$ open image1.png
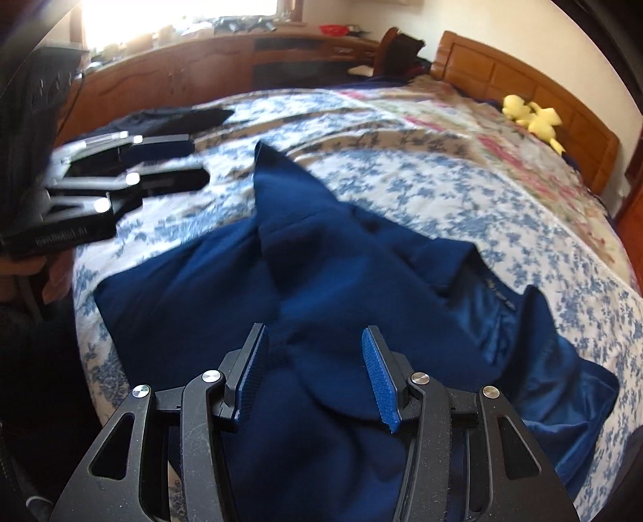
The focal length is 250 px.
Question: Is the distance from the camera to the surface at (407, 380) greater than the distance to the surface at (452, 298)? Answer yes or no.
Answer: no

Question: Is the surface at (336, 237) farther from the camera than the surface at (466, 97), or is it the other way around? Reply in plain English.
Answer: Between the surface at (336, 237) and the surface at (466, 97), the greater distance from the camera belongs to the surface at (466, 97).

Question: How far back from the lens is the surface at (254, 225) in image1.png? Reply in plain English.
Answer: The surface at (254, 225) in image1.png appears at a camera distance of 19.5 cm.

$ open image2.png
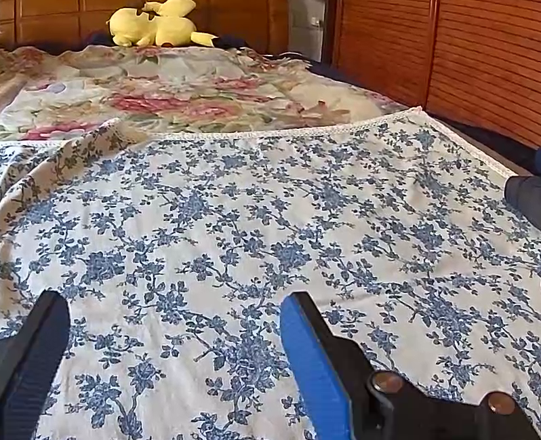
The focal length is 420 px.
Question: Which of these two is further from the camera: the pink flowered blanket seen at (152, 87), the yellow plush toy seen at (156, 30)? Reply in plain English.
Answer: Between the pink flowered blanket seen at (152, 87) and the yellow plush toy seen at (156, 30), the one lying at greater depth is the yellow plush toy.

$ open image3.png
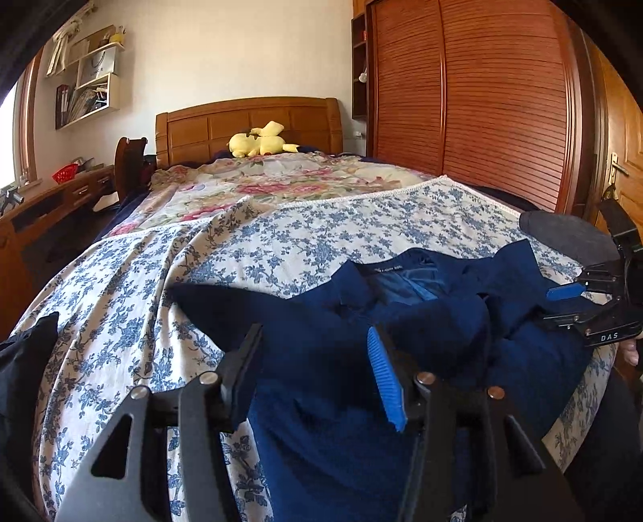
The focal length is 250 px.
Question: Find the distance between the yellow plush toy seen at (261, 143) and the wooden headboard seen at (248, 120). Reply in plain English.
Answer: The real-world distance between the yellow plush toy seen at (261, 143) and the wooden headboard seen at (248, 120) is approximately 29.0 cm.

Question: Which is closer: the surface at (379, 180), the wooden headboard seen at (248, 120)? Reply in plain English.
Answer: In the depth comparison of the surface at (379, 180) and the wooden headboard seen at (248, 120), the closer one is the surface at (379, 180).

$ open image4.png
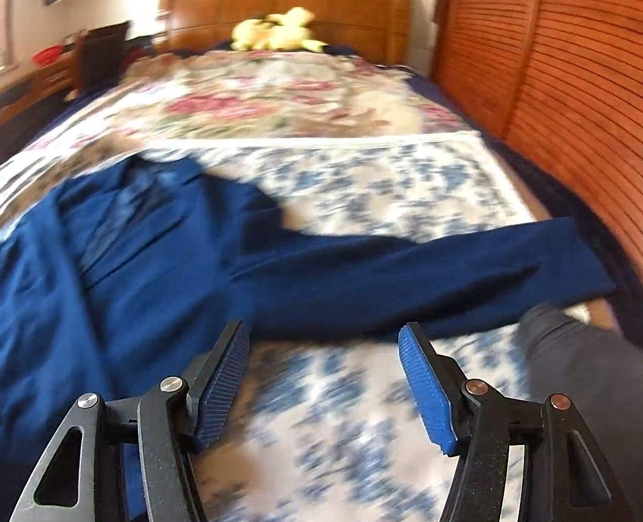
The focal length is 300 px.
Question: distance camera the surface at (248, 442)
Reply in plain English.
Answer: The camera depth at the surface at (248, 442) is 19.2 cm.

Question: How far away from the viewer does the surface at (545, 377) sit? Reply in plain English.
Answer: In this image, the depth of the surface at (545, 377) is roughly 16.7 cm.

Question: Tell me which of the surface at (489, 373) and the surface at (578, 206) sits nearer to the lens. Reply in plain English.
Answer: Depth-wise, of the surface at (489, 373) and the surface at (578, 206), the nearer is the surface at (489, 373).

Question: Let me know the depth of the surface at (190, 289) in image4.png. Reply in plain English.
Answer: The estimated depth of the surface at (190, 289) in image4.png from the camera is 26.5 cm.

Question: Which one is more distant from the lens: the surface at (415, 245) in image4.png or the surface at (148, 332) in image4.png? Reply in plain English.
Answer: Between the surface at (148, 332) in image4.png and the surface at (415, 245) in image4.png, the one that lies farther from the camera is the surface at (415, 245) in image4.png.

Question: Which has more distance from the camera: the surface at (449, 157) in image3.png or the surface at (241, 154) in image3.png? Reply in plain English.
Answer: Measured from the camera, the farther of the surface at (241, 154) in image3.png and the surface at (449, 157) in image3.png is the surface at (241, 154) in image3.png.

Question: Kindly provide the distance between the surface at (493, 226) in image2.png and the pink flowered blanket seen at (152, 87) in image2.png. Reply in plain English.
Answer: Taking depth into account, the surface at (493, 226) in image2.png and the pink flowered blanket seen at (152, 87) in image2.png are 112.6 cm apart.

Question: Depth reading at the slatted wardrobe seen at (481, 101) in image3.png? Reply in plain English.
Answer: Measured from the camera, the slatted wardrobe seen at (481, 101) in image3.png is 72.2 cm away.

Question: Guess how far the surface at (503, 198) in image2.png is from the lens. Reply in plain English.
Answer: Relative to the camera, the surface at (503, 198) in image2.png sits at a depth of 68.9 cm.

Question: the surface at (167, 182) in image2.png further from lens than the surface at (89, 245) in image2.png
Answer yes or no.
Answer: yes

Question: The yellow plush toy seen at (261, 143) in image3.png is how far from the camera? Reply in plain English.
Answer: The camera is separated from the yellow plush toy seen at (261, 143) in image3.png by 148.9 cm.

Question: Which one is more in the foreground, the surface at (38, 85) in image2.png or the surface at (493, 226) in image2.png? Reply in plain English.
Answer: Of the surface at (38, 85) in image2.png and the surface at (493, 226) in image2.png, nearest the camera position is the surface at (493, 226) in image2.png.

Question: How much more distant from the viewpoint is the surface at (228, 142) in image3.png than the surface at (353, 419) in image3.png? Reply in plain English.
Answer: Behind the surface at (353, 419) in image3.png, at a greater camera distance, sits the surface at (228, 142) in image3.png, by 132.5 cm.

